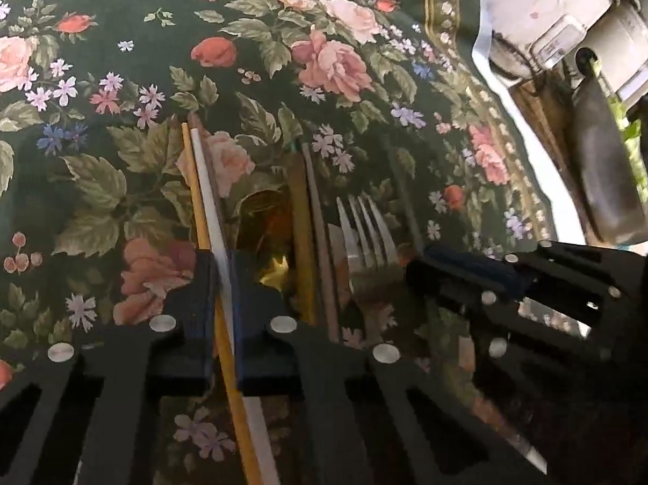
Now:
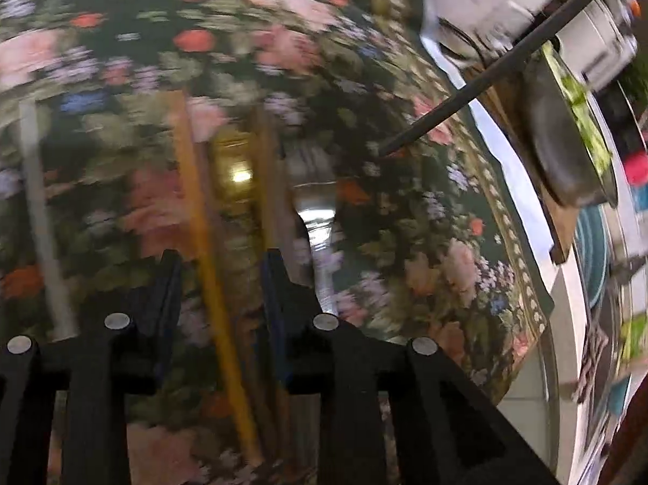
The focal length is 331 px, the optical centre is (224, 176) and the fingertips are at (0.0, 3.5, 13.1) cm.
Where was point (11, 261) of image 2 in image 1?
out of view
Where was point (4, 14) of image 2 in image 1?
out of view
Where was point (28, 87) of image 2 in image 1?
out of view
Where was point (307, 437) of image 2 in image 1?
out of view
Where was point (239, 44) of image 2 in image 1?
[272, 57]
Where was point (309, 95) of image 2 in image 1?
[359, 129]
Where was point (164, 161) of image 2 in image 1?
[169, 228]
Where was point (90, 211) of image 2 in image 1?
[70, 296]
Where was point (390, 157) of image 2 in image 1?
[452, 210]
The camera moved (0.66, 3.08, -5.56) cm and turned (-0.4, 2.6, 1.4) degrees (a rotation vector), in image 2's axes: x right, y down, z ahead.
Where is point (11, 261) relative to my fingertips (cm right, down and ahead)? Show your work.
Same point in image 1: out of view, so can't triangulate
Estimated depth ≈ 15.0 cm
Right of the camera ≈ -11.8 cm
Down from the camera ≈ 4.7 cm
From the fingertips = (right, down, depth) - fingertips = (-11.8, 4.7, 15.0) - (0.0, 3.5, 13.1) = (-11.8, 1.2, 1.9) cm
Between the fingers? no
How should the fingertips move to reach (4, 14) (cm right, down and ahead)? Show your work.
Same point in image 1: out of view, so can't triangulate
Estimated depth ≈ 20.9 cm
Right of the camera ≈ -18.8 cm
Down from the camera ≈ -13.8 cm
From the fingertips = (right, down, depth) - fingertips = (-18.8, -13.8, 20.9) - (0.0, 3.5, 13.1) = (-18.8, -17.3, 7.8) cm
Between the fingers? no
